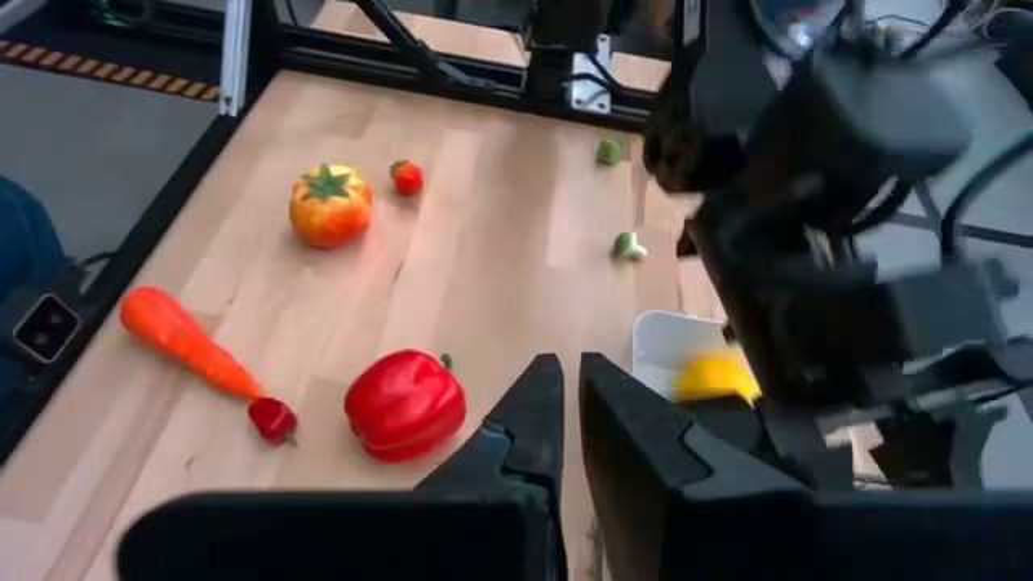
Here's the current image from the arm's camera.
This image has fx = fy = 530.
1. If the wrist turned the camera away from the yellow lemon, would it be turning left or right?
left
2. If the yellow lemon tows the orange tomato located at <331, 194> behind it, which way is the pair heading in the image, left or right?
right
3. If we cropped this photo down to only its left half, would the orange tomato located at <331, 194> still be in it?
yes
